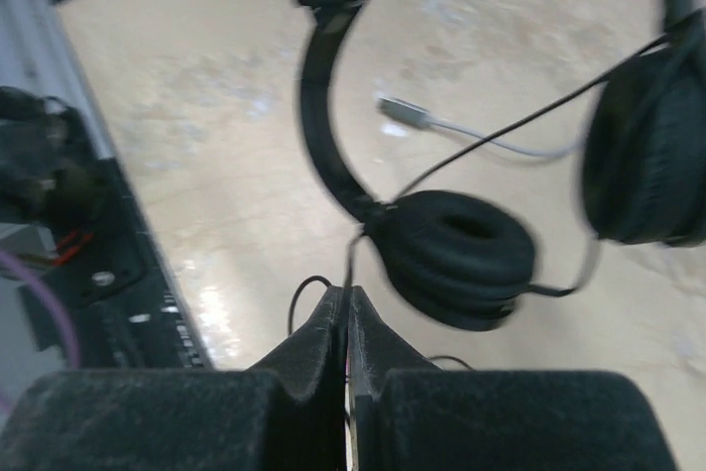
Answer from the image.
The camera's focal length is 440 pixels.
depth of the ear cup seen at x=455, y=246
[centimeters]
18.0

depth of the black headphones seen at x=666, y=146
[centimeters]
14.1

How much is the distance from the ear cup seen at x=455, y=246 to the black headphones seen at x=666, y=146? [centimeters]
7.8

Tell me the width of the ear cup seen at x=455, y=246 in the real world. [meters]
0.067

